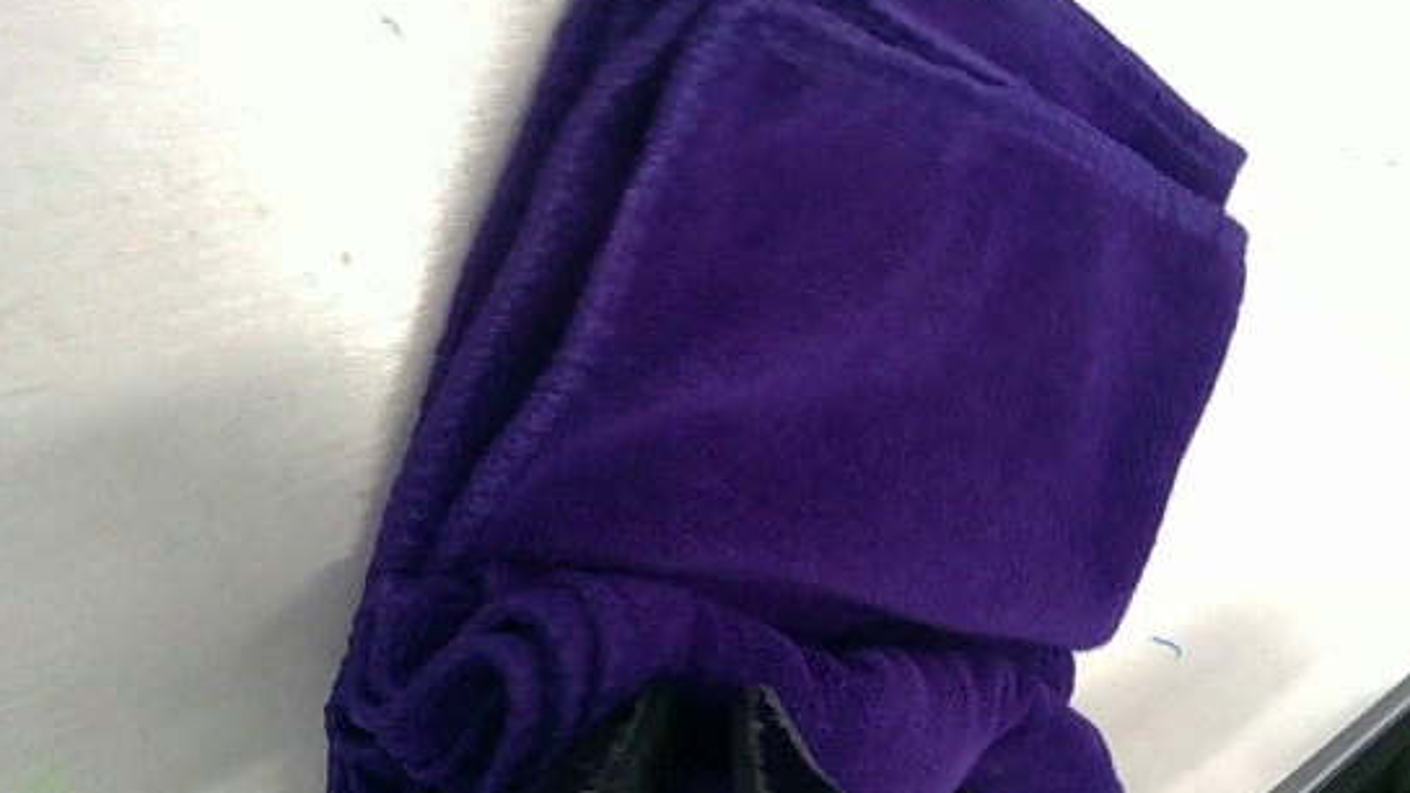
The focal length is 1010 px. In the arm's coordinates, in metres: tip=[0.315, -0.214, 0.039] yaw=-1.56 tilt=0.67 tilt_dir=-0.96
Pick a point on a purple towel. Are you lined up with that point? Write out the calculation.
Purple towel: pixel (833, 345)
Spot straight below the gripper: (699, 696)
Gap right in the picture ≈ 0.033 m
Gap up in the picture ≈ 0.044 m
Picture right, in the arm's axes = (cos(yaw), sin(yaw)) = (cos(-1.56), sin(-1.56)) = (0.011, -1.000)
Picture up, in the arm's axes = (-sin(yaw), cos(yaw)) = (1.000, 0.011)
Move = gap right × picture right + gap up × picture up = 0.033 × (0.011, -1.000) + 0.044 × (1.000, 0.011) = (0.044, -0.033) m
New position = tip + move = (0.315, -0.214) + (0.044, -0.033) = (0.359, -0.247) m
Length of the move = √(0.044² + (-0.033)²) = 0.055 m
Lined up (within 0.02 m)? 0.055 ≥ 0.02, so no
